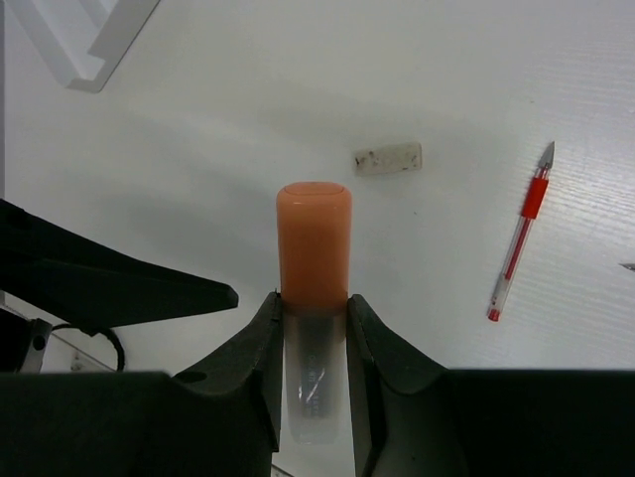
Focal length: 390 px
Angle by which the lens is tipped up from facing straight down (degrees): 26 deg
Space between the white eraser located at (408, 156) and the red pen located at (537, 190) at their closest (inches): 3.1 inches
